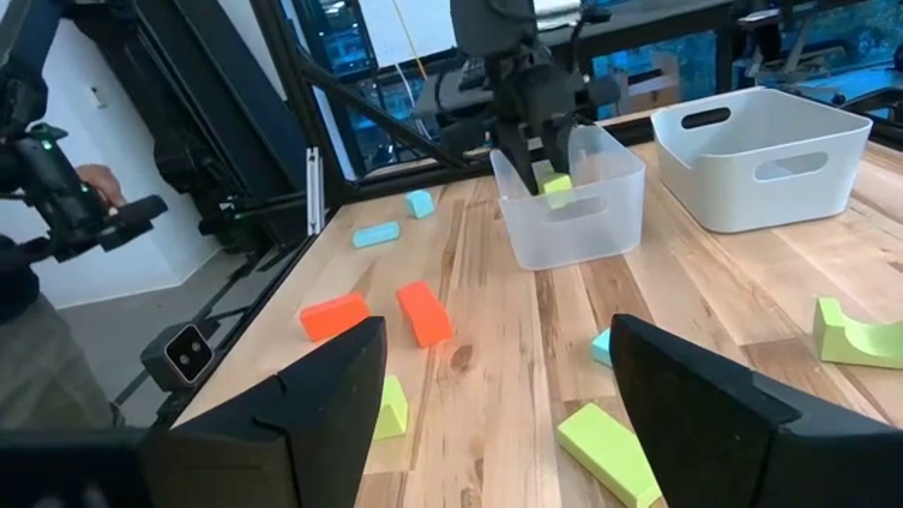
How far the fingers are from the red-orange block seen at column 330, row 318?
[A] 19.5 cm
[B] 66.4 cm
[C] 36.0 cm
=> C
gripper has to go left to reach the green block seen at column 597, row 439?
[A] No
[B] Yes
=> A
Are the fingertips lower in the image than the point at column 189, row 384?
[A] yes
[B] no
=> B
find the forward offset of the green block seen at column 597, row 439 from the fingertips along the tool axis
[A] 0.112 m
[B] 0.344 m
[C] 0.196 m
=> A
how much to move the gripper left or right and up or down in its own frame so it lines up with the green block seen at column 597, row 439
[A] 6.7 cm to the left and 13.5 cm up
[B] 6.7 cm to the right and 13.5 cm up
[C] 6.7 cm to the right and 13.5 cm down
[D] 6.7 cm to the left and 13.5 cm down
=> C
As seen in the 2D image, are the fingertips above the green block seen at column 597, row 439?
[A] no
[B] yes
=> B
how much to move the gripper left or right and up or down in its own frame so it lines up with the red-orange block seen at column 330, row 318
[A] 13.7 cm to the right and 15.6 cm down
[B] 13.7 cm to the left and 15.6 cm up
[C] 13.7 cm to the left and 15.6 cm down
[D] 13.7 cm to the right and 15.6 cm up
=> C
